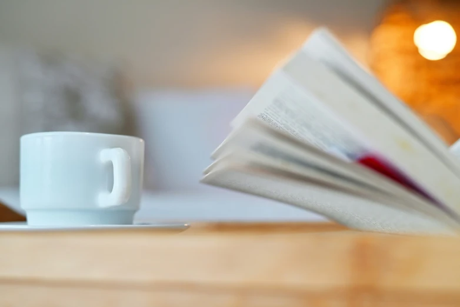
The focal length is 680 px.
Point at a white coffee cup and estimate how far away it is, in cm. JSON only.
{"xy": [80, 178], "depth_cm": 44.2}
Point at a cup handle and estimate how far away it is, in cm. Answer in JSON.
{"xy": [118, 177], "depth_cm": 44.7}
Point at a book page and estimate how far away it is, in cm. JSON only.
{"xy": [325, 201], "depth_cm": 39.3}
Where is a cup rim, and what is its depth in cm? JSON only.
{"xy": [76, 133], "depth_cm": 44.5}
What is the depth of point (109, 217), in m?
0.458
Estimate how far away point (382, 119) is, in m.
0.332
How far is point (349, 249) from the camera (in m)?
0.310
